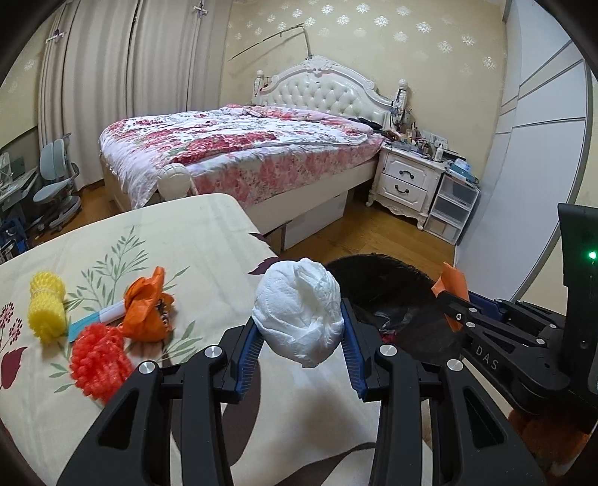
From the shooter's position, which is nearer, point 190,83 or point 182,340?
point 182,340

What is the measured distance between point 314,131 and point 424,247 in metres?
1.098

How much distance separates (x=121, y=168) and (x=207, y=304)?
81.5cm

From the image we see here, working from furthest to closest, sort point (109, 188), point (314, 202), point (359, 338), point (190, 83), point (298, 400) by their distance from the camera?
point (190, 83)
point (109, 188)
point (314, 202)
point (298, 400)
point (359, 338)

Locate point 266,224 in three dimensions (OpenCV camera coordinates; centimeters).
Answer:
(-14.3, -11.2, 95.1)

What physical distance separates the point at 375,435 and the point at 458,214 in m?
1.854

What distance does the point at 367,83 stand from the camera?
65.60 inches

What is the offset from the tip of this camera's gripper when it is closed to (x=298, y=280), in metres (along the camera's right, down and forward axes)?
(0.000, -0.022, -0.029)

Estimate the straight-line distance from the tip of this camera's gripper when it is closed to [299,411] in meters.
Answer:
0.083

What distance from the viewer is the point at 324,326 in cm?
9.5

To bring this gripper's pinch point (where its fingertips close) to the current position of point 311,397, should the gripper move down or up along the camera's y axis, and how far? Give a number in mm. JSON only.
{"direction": "down", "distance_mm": 77}

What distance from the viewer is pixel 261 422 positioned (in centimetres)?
12.7

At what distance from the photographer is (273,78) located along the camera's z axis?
2.178 metres

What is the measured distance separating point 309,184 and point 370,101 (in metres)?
1.424

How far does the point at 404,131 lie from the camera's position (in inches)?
67.29

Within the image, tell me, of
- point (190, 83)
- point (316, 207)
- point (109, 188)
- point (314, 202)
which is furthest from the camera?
point (190, 83)

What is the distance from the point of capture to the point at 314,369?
170 millimetres

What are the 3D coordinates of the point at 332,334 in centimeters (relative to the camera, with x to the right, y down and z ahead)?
(1.4, 3.6, 9.4)

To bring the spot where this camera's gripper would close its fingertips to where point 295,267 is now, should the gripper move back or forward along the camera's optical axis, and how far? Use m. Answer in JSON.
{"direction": "back", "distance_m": 0.025}

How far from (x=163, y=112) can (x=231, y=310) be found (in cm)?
299.6

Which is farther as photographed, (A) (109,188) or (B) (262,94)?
(B) (262,94)

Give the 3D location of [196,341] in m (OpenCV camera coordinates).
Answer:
(-0.088, 0.076, 0.169)

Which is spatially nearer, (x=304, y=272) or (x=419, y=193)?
(x=304, y=272)

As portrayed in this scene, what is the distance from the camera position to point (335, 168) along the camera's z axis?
3.958 feet

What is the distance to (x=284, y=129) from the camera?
104.0 cm

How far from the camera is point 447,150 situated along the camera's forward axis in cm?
150.1

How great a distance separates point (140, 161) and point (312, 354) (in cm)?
72.8
